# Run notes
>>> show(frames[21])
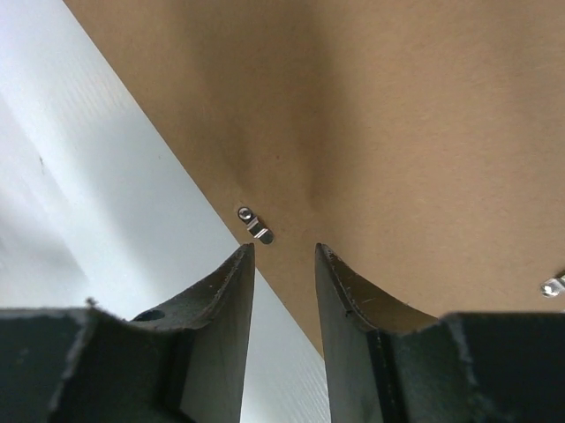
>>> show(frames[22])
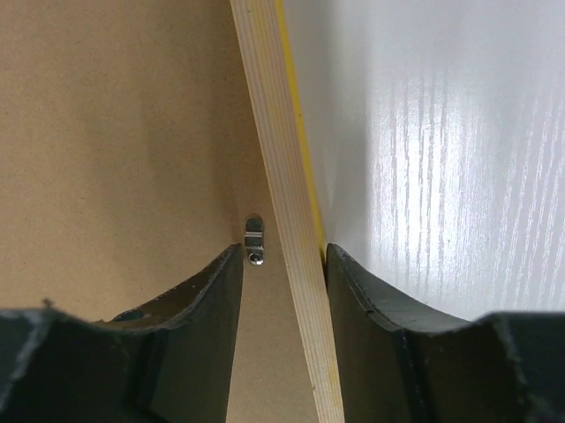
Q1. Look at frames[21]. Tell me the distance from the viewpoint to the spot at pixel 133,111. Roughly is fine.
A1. Depth: 19 centimeters.

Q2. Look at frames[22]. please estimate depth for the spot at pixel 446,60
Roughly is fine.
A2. The spot at pixel 446,60 sits about 13 centimeters away.

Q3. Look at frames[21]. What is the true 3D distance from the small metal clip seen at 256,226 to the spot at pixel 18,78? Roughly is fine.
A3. They're about 15 centimeters apart.

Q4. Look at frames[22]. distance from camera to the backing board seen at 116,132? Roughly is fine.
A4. Roughly 15 centimeters.

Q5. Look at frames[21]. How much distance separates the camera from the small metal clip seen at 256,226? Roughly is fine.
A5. Approximately 19 centimeters.

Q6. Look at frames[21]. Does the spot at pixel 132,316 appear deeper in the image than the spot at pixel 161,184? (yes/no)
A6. yes

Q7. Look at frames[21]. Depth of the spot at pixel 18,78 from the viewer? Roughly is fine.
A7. About 19 centimeters from the camera.

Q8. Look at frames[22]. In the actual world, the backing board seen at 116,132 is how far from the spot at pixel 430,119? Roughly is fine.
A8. My estimate is 13 centimeters.

